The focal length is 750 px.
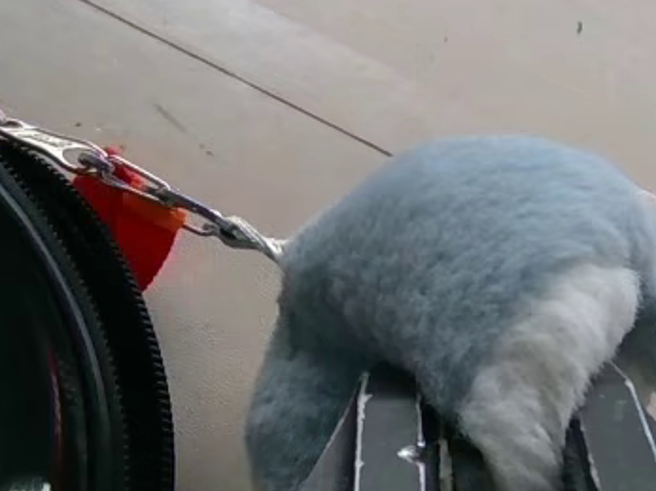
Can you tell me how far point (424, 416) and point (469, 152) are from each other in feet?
0.111

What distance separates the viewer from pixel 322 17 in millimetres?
234

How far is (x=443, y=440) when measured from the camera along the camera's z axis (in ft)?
0.223

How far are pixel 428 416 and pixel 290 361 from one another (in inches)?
1.20

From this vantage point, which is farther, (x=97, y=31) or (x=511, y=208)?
(x=97, y=31)

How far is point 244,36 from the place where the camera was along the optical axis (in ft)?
0.756

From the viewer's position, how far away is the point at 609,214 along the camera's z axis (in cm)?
7.9

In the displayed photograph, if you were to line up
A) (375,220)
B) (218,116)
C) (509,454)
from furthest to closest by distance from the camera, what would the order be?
(218,116) → (375,220) → (509,454)

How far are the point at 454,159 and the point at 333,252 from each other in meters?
0.018

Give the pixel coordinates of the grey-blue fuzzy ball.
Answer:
(469, 257)

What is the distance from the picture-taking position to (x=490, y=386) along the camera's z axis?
0.067 m

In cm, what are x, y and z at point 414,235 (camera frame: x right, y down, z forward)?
(1.0, -0.1, 8.1)

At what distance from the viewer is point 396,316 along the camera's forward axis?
0.078m

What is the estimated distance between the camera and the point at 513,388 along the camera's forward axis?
66 millimetres

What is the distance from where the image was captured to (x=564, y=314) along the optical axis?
2.71 inches

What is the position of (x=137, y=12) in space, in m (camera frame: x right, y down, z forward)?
(-0.058, -0.071, 0.238)

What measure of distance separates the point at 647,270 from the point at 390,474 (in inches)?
1.54

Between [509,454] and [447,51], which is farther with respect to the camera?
[447,51]
